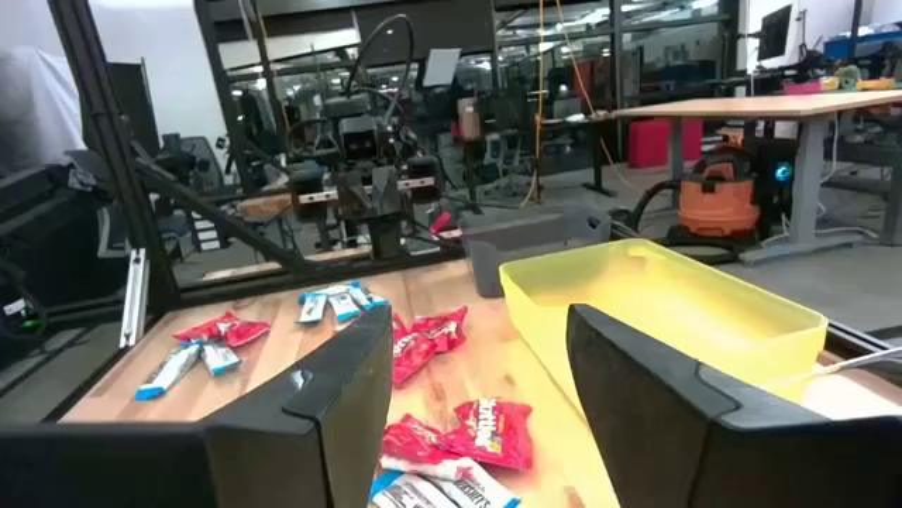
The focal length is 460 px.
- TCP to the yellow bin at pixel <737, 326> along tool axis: 28.0 centimeters
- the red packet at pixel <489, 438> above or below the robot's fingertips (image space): Below
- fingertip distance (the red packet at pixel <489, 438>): 25.5 centimeters
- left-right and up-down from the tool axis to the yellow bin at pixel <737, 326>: Right: 26.0 centimeters / down: 16.0 centimeters
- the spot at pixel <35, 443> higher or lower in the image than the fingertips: Lower
